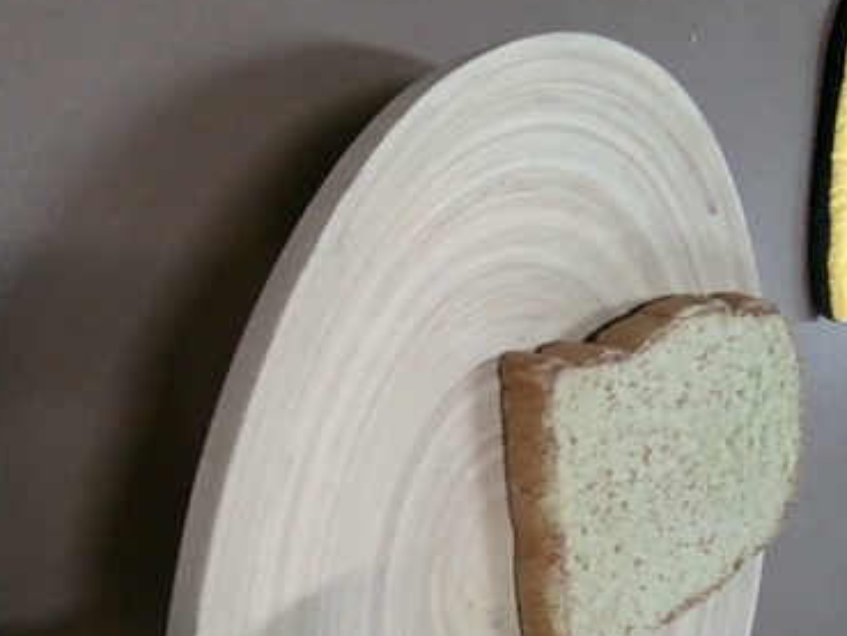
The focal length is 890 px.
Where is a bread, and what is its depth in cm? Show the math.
Position in the image: (653, 437)
Edges: (647, 305), (663, 624)
Size in pixels = sqrt((663 - 647)**2 + (624 - 305)**2) = 319 px
Physical size ~ 11.3 cm
Depth = focal length * physical size / size in pixels = 890 * 11.3 / 319 = 31.5 cm
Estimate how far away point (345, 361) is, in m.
0.197
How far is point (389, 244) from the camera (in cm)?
19.6
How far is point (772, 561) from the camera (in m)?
0.543
